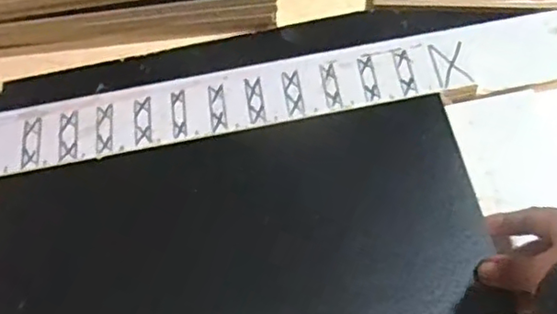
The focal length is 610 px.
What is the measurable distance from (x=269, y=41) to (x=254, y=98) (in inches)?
4.48

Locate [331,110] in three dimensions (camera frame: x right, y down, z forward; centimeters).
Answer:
(4.3, -3.8, 48.7)

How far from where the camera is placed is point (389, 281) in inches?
16.77

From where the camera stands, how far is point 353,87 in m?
0.49

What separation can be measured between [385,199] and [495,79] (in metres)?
0.15

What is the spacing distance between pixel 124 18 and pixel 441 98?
1.039 feet

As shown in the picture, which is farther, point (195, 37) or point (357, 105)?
point (195, 37)

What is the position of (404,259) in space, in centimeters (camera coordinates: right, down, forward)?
(9.0, 7.2, 43.0)

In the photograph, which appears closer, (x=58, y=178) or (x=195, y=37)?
(x=58, y=178)

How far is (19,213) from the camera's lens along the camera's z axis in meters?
0.47

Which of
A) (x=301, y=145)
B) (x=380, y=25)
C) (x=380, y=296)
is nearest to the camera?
(x=380, y=296)

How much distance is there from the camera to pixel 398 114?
47.8 centimetres

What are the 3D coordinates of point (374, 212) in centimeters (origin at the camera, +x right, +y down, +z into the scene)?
(7.1, 4.1, 44.7)

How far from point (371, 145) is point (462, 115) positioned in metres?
0.09

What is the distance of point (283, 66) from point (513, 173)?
0.21m

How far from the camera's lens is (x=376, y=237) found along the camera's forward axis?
43.9 cm

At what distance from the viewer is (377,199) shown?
1.477ft

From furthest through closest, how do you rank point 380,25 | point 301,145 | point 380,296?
1. point 380,25
2. point 301,145
3. point 380,296

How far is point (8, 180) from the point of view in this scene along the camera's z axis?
0.49 m

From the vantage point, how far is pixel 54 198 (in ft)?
1.56

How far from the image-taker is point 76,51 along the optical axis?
0.61 m

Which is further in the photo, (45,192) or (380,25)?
(380,25)

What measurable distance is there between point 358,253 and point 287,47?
0.767 feet
